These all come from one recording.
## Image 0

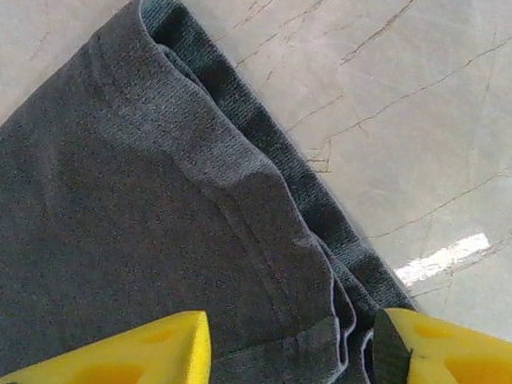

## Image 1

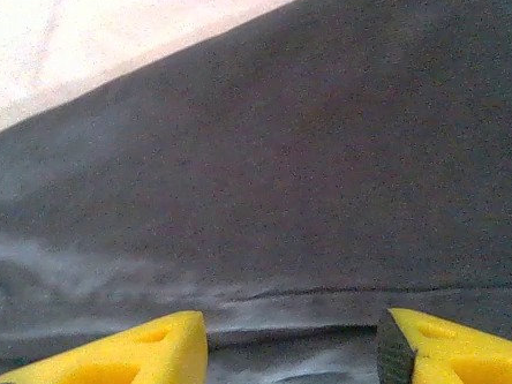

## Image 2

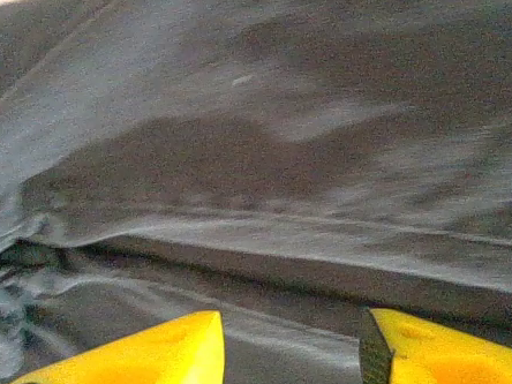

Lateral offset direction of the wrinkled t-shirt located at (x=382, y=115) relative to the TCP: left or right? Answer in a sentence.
To bring the tool in line with the wrinkled t-shirt located at (x=382, y=115), nudge it right.
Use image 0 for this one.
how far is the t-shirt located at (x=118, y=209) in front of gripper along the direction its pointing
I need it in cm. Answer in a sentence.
Along where the gripper points, the separation between its tips and the t-shirt located at (x=118, y=209) is 5.0 centimetres.
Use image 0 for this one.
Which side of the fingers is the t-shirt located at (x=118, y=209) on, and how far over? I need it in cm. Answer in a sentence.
Seen from the wrist camera, the t-shirt located at (x=118, y=209) is offset from the fingertips by 5.3 centimetres to the left.
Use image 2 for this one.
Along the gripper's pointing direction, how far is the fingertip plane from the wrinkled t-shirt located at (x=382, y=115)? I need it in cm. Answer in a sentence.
Along the gripper's pointing direction, the wrinkled t-shirt located at (x=382, y=115) lies ahead of the fingertips by 5.6 centimetres.
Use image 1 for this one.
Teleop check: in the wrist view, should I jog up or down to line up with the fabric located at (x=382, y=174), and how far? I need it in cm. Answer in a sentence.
In the wrist view, the vertical jog that puts the tool tip in line with the fabric located at (x=382, y=174) is 0.3 centimetres up.
